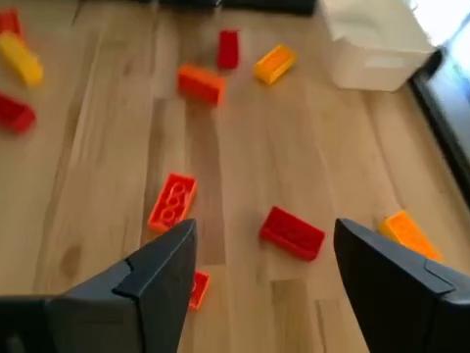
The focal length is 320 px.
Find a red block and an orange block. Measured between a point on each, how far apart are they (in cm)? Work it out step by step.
Red block: pixel (286, 230), depth ≈ 33.9 cm
Orange block: pixel (201, 83), depth ≈ 42.4 cm
Difference in the image plane ≈ 20.8 cm
Depth difference = 42.4 − 33.9 = 8.5 cm
Total distance = √(difference in the image plane² + depth difference²) = √(20.8² + 8.5²) = 22.5 cm
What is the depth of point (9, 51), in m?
0.398
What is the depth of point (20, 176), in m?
0.348
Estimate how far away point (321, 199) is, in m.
0.391
